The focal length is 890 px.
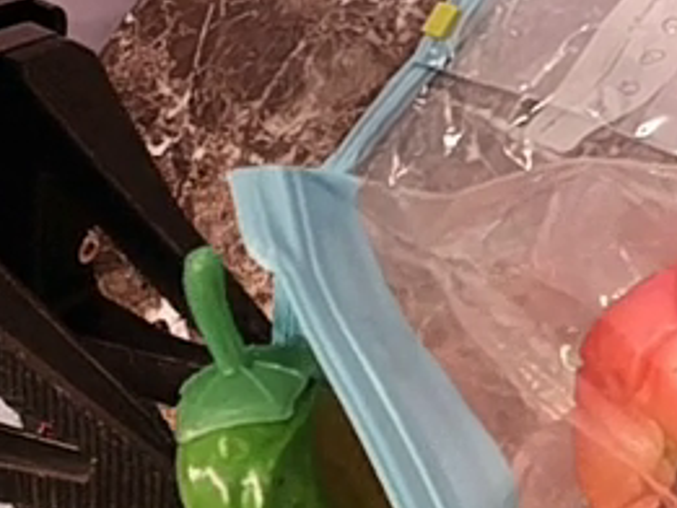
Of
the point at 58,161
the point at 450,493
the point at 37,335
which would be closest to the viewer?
the point at 450,493

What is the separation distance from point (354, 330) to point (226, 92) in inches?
13.67

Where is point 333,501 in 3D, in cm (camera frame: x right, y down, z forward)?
(-0.1, 3.1, 10.7)

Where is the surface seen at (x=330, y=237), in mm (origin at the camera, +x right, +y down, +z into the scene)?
(-1, -2, 112)

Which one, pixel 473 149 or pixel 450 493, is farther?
pixel 473 149

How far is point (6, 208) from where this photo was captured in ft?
0.543

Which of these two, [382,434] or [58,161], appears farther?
[58,161]

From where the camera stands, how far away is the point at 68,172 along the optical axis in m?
0.155

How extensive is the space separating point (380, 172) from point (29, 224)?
7.62 inches

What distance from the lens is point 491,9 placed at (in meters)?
0.329

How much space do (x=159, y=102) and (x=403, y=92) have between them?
0.183 metres

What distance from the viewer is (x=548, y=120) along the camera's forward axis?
293 mm

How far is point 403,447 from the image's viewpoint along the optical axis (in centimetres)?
9.6

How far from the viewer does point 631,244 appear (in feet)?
0.834

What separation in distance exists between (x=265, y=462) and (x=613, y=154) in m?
0.201

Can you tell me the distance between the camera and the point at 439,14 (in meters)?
0.334

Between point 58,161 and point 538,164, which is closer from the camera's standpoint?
point 58,161

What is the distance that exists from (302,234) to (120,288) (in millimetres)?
333

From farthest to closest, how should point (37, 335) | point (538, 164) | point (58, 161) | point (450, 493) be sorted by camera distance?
point (538, 164), point (58, 161), point (37, 335), point (450, 493)

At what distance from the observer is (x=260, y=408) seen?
0.350 ft

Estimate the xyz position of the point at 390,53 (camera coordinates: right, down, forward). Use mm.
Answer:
(21, -84, 366)

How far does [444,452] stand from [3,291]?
6.5cm

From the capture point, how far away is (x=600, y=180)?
0.265 meters
